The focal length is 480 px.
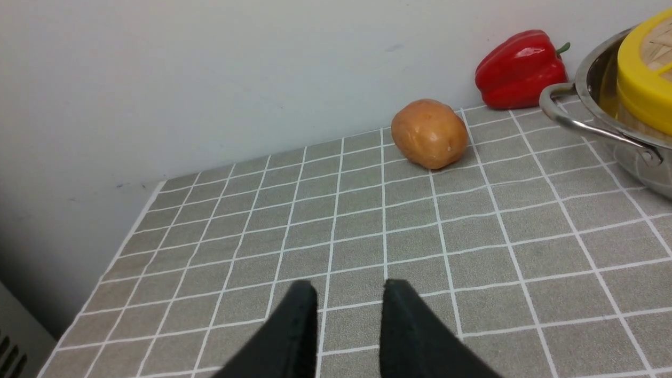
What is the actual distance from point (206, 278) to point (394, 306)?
1.170ft

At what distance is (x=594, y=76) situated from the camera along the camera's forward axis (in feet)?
1.329

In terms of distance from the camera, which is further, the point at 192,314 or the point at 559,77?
the point at 559,77

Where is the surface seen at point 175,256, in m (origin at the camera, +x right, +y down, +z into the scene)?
(-0.157, 0.066, 0.474)

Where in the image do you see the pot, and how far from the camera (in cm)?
(598, 88), 40.3 cm

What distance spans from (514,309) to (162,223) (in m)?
0.383

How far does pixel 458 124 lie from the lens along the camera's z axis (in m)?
0.444

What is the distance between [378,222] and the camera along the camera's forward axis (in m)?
0.427

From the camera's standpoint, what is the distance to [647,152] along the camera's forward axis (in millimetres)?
313

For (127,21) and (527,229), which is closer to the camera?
(527,229)

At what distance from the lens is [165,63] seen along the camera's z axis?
54.9cm

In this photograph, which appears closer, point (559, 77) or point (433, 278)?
point (433, 278)

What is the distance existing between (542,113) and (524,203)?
0.489ft

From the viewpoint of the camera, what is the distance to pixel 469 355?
82 millimetres

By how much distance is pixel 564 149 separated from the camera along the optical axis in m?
0.436

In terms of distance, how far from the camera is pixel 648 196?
358mm

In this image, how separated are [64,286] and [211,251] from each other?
45.7 centimetres

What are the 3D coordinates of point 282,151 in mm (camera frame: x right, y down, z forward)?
(-67, -48, 609)
